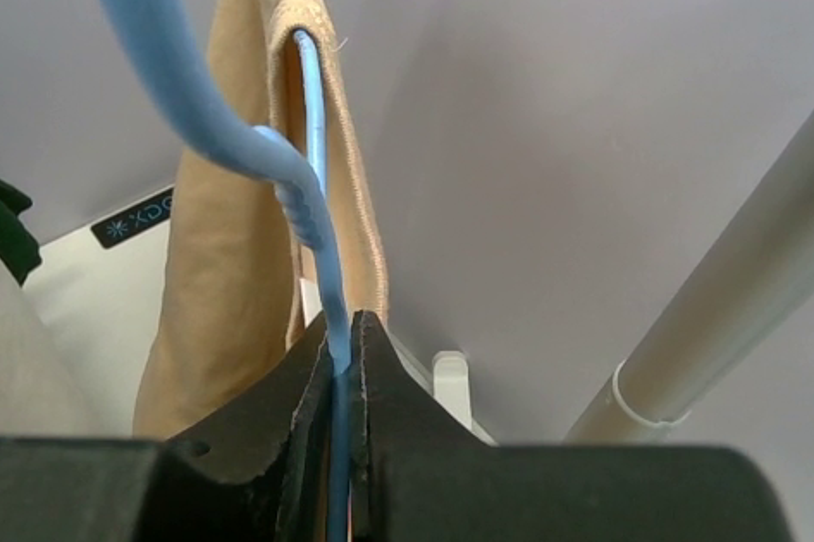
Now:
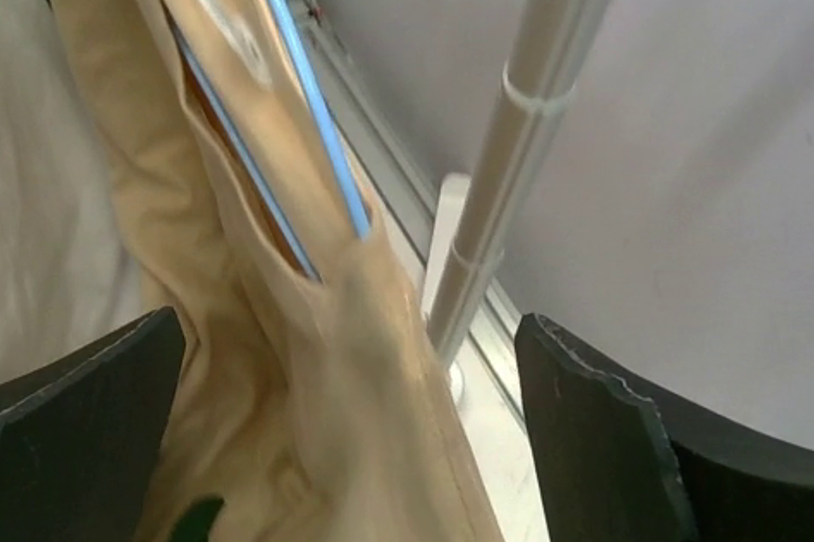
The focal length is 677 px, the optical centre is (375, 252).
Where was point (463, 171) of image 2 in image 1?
[452, 348]
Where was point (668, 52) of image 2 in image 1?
[674, 246]
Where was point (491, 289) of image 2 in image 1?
hidden
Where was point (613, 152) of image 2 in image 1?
[624, 334]
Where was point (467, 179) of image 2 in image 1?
[458, 357]
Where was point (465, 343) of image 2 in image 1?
hidden
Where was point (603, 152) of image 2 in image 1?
[612, 334]
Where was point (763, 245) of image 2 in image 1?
[810, 425]
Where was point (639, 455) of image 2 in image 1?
on the gripper
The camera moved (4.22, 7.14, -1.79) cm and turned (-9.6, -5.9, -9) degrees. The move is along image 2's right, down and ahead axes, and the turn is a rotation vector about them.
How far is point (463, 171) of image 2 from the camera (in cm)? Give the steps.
Match in image 1: (452, 348)
Lens distortion: small
Without the rotation = (452, 348) rotated by (9.6, 5.9, 9) degrees = (515, 251)
Shift in y = 251 − 171 = 80 px
Pixels from centre = 251 − 252 = -1 px
Depth = (focal length × move down − pixels from centre × move ahead) / shift = (677 × 7.14 − (-1) × (-1.79)) / 80 = (4833.78 − 1.79) / 80 = 4831.99 / 80 = 60.4 cm
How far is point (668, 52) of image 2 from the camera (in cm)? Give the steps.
Match in image 1: (674, 246)
Lens distortion: small
Without the rotation = (674, 246) rotated by (9.6, 5.9, 9) degrees = (771, 184)
Shift in y = 184 − 52 = 132 px
Pixels from centre = 184 − 252 = -68 px
Depth = (focal length × move down − pixels from centre × move ahead) / shift = (677 × 7.14 − (-68) × (-1.79)) / 132 = (4833.78 − 121.72) / 132 = 4712.06 / 132 = 35.7 cm
